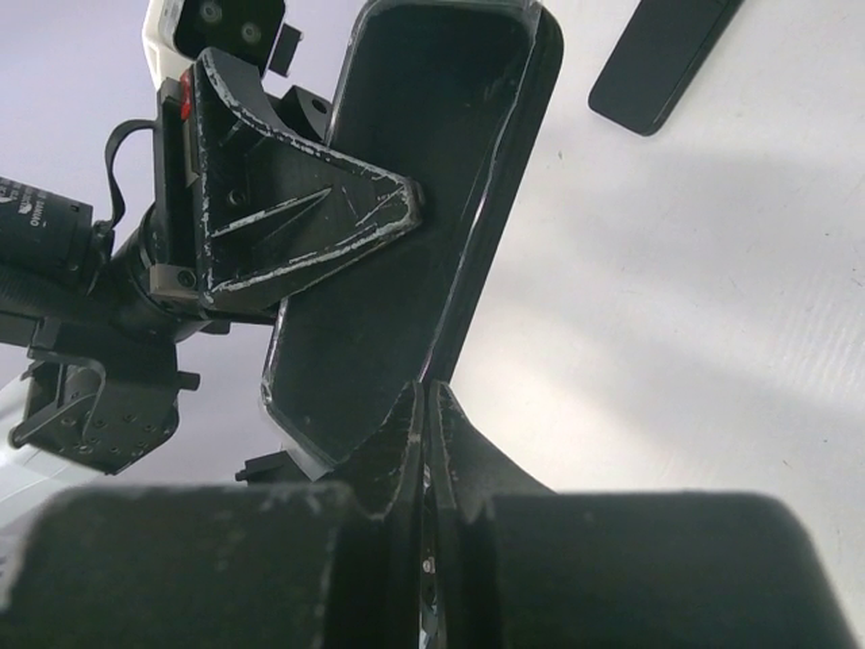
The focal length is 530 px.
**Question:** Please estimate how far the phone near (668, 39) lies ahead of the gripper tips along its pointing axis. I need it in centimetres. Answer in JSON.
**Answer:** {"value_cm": 27.8}

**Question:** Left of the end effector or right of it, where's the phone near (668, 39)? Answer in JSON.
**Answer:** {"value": "right"}

